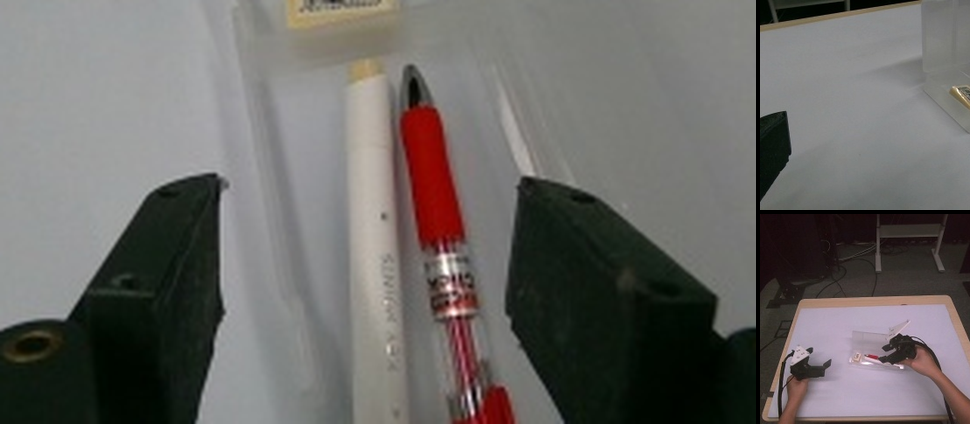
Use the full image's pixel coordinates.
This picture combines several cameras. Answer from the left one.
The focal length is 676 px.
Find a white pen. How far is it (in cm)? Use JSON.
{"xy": [373, 254], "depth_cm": 17.0}
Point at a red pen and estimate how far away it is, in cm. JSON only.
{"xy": [451, 270], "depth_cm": 16.4}
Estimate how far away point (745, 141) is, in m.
0.137
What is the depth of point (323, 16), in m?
0.196
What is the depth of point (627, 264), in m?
0.074
